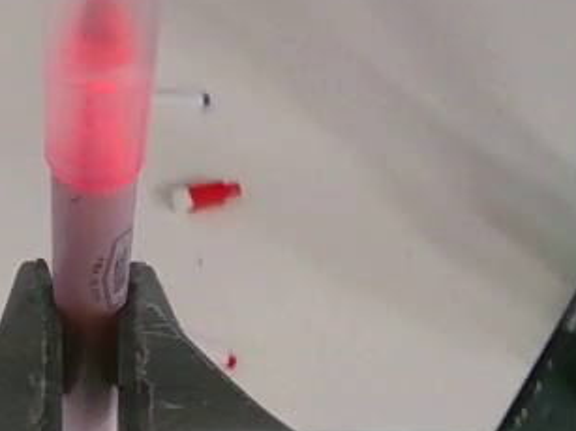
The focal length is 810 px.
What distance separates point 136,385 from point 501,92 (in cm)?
58.2

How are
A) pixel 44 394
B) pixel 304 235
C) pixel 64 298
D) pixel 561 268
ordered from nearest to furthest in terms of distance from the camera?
pixel 44 394
pixel 64 298
pixel 304 235
pixel 561 268

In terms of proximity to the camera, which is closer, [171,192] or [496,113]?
[171,192]

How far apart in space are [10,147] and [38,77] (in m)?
0.056

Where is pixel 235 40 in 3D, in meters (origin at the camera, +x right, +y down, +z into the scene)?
(-0.038, -0.122, 0.561)

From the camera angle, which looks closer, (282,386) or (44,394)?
(44,394)

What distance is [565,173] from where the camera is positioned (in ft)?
2.034

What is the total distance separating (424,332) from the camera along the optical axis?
0.509 metres

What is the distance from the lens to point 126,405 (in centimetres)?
8.2

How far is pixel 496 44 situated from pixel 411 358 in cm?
28.4

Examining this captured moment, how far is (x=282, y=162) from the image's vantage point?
52.6cm

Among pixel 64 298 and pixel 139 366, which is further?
pixel 64 298

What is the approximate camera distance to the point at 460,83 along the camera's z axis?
624 millimetres

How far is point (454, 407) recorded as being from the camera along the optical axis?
493mm

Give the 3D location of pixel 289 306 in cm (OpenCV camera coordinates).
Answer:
(-0.1, 5.2, 47.9)

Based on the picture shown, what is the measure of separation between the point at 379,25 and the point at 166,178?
0.749 feet

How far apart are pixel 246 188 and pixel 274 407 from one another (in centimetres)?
13.5

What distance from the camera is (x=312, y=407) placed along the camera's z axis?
455 millimetres

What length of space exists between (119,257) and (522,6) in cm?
64.7

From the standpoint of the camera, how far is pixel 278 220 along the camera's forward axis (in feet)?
1.654

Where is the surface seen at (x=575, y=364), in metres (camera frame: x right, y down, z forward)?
(0.165, 0.088, 0.530)

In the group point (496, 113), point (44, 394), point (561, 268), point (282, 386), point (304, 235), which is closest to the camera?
point (44, 394)

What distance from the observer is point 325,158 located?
54.1 cm
